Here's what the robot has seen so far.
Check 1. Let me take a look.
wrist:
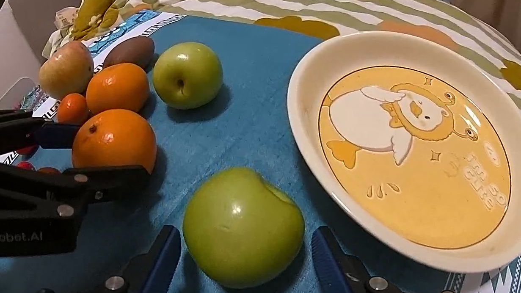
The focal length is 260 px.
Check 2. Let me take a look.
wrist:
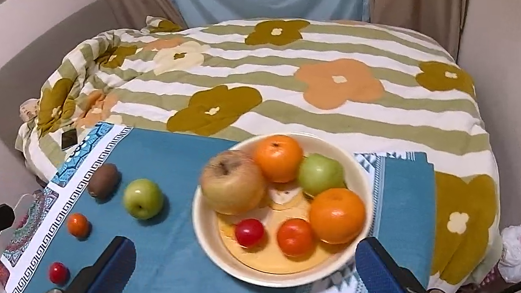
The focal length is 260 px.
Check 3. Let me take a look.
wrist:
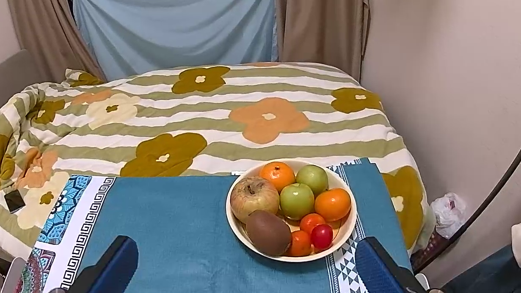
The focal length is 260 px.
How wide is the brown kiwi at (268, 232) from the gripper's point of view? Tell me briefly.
Something like 65 mm.
